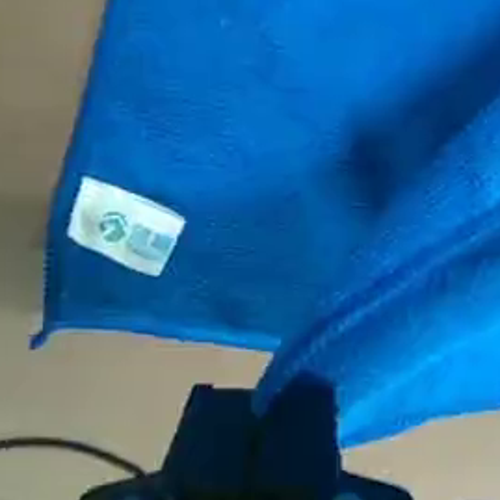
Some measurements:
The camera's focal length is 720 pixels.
the small white tag estimated length = 3.4 centimetres
the small white tag range from camera = 22.9 centimetres
